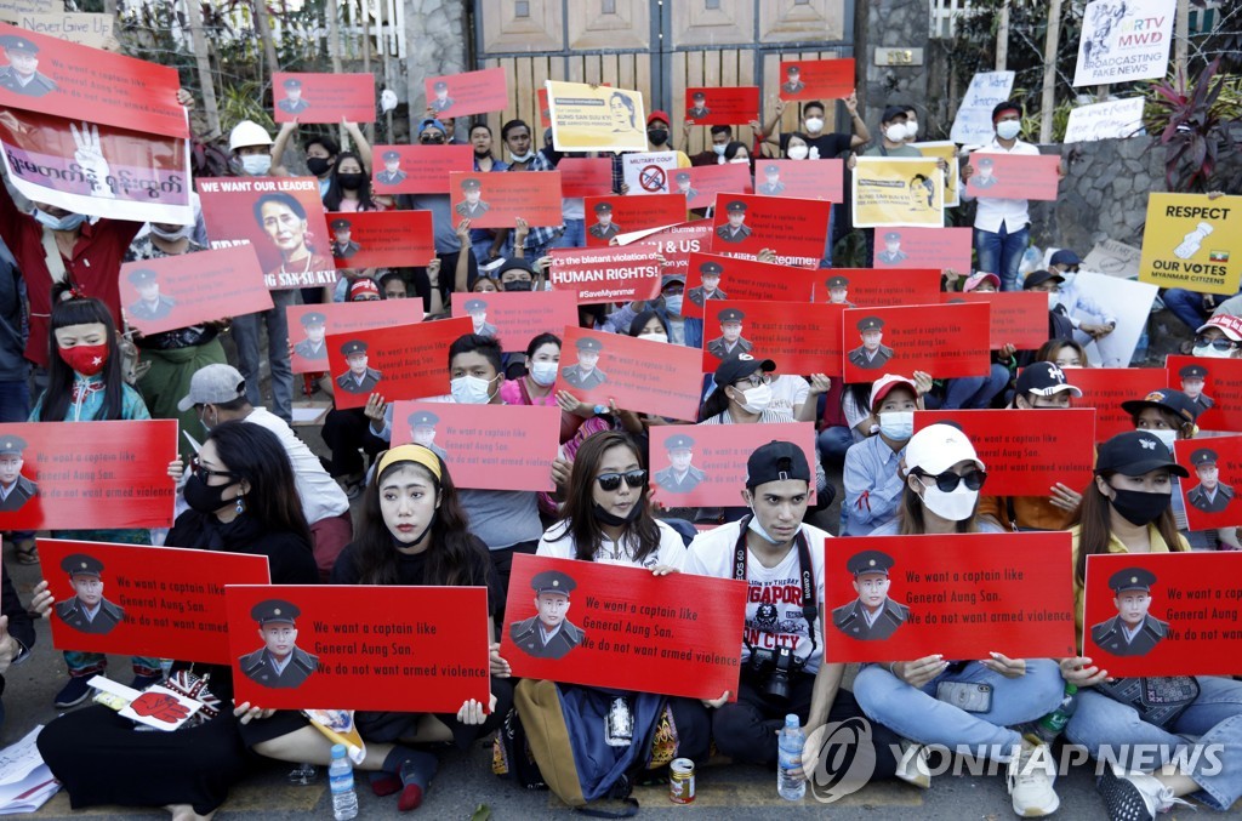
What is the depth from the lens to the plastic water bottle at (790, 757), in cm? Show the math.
Edge pixels: (791, 714), (791, 801)
Real size across the line of sight: about 30.8 cm
Size in the image = 801 - 714 = 87 px
Focal length: about 1010 px
Distance = focal length * real size / size in the image = 1010 * 30.8 / 87 = 357.6 cm
